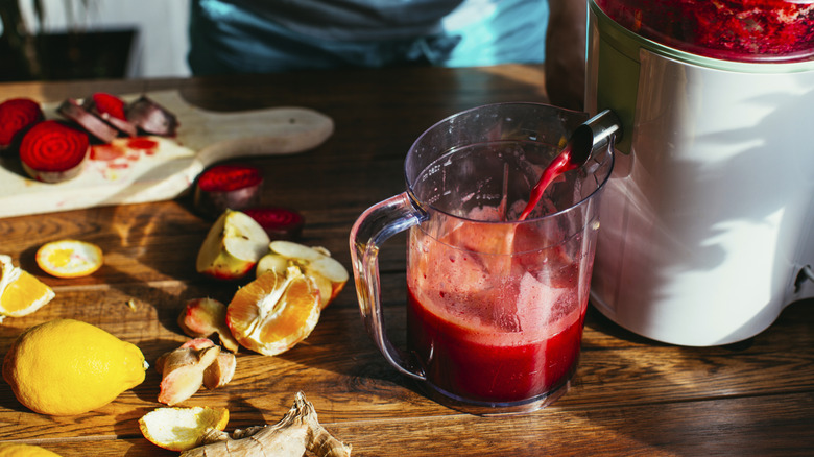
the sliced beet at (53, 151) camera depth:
37 in
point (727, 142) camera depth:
27 in
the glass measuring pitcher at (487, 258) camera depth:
28 in
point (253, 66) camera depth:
47 in
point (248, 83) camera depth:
45 in
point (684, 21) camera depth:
26 in
